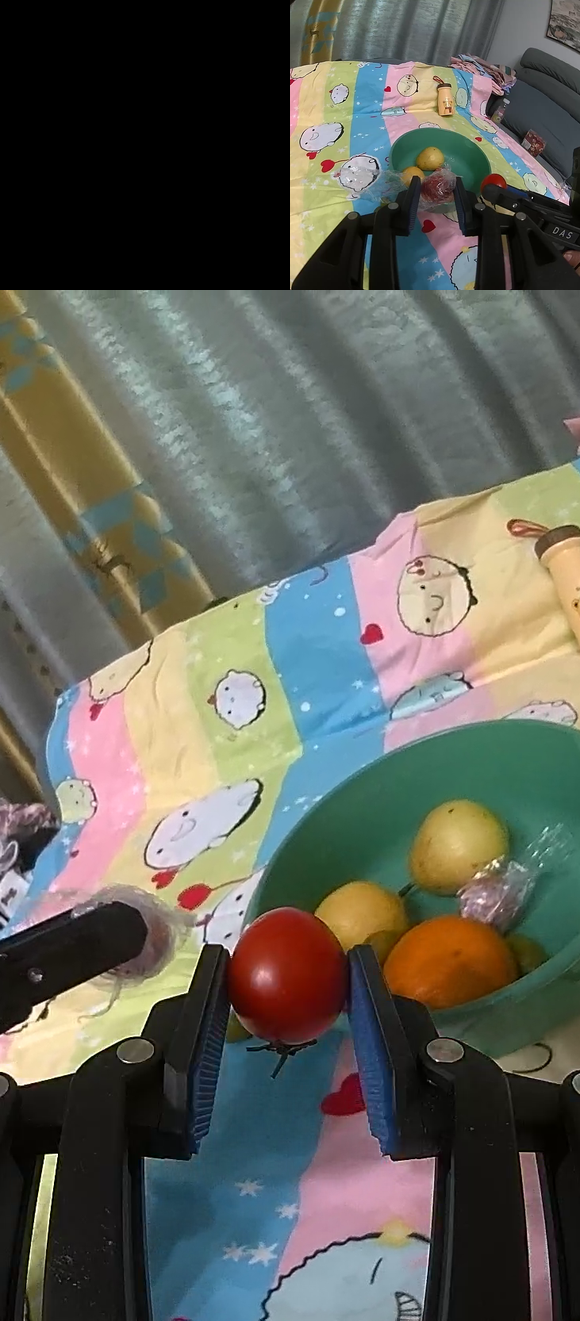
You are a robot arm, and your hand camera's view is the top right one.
the bear-print bottle at pixel <446, 99> grasp width = 7 cm
sensor-to-striped cartoon cloth at pixel <333, 125> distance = 36 cm
